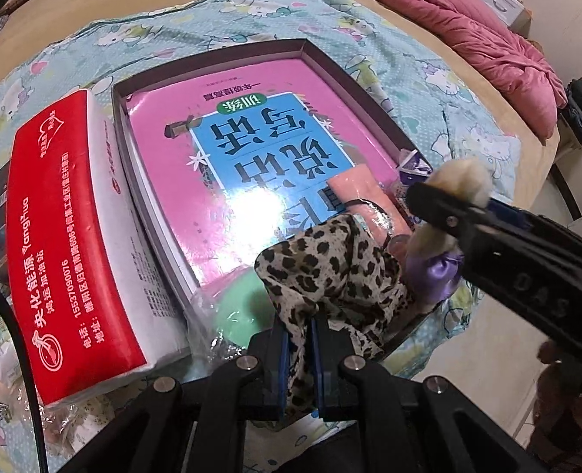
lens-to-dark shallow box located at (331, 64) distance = 252 mm
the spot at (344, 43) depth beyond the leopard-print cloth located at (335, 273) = 196 mm
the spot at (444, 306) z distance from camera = 207 mm
